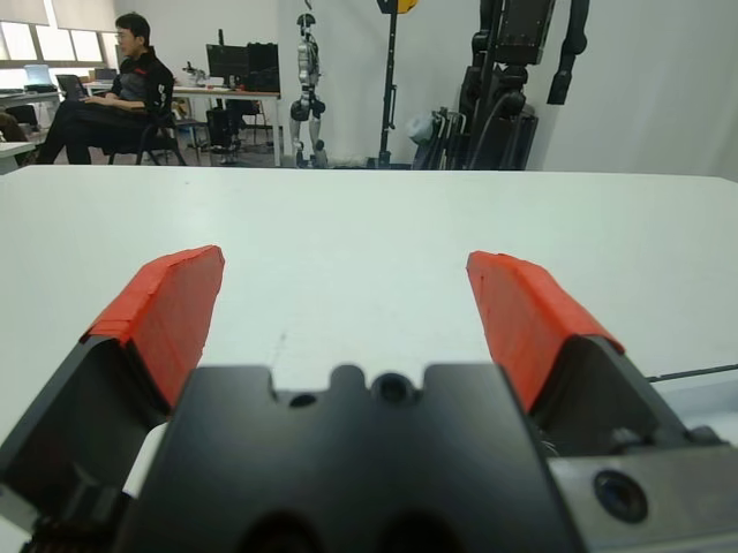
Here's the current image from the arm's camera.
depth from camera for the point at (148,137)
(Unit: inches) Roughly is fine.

93

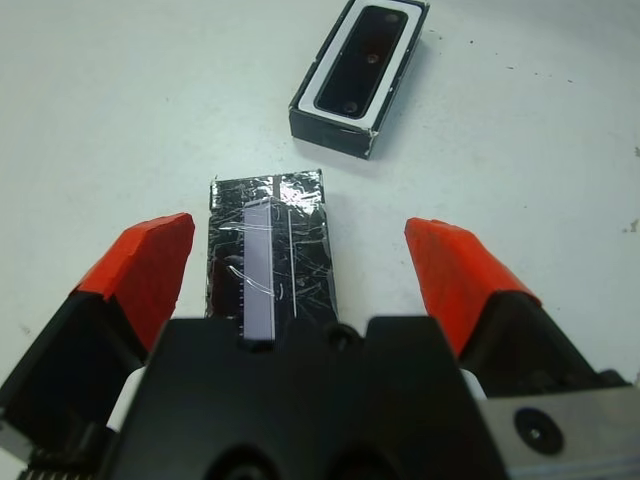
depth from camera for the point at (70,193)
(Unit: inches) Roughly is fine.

7

